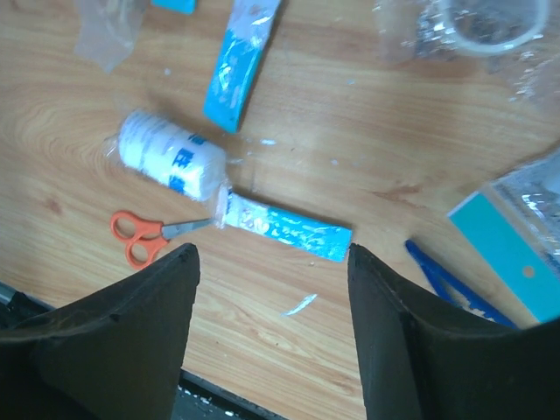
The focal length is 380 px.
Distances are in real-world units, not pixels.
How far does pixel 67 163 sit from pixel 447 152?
251 mm

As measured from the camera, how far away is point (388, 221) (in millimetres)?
195

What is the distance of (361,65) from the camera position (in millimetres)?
171

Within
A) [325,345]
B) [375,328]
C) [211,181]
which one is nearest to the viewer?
[375,328]

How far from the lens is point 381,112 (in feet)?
0.577

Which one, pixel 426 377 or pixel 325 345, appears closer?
pixel 426 377

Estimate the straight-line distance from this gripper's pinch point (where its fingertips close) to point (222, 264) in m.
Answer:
0.110

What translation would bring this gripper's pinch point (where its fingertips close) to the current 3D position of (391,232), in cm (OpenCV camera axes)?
(6.3, -0.5, 4.8)

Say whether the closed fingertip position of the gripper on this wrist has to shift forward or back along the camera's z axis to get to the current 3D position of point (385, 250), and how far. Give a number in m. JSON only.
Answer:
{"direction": "forward", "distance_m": 0.053}

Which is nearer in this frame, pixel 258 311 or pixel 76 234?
pixel 258 311

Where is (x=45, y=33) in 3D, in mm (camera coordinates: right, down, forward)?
(-146, -110, 233)

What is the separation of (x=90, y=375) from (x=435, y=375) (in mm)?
60

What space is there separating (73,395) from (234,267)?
18.5cm

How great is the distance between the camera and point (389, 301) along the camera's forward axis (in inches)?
3.41

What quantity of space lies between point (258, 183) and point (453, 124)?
0.105 meters

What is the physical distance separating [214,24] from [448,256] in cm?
16.8

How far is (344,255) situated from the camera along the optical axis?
0.212 meters

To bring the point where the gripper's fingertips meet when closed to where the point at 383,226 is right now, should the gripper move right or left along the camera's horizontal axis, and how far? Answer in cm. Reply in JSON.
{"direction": "right", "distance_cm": 5.9}

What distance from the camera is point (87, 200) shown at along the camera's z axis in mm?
278

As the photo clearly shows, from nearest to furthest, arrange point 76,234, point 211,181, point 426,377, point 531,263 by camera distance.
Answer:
point 426,377 → point 531,263 → point 211,181 → point 76,234

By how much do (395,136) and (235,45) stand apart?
0.294 feet

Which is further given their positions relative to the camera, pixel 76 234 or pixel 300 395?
pixel 76 234

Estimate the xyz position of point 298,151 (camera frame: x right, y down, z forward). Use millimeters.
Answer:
(10, -31, 199)

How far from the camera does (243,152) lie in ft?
0.697

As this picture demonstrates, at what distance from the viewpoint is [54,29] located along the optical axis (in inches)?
9.01

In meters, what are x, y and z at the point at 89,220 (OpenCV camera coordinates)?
(-0.145, 0.008, 0.286)

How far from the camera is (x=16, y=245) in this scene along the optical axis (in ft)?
1.111
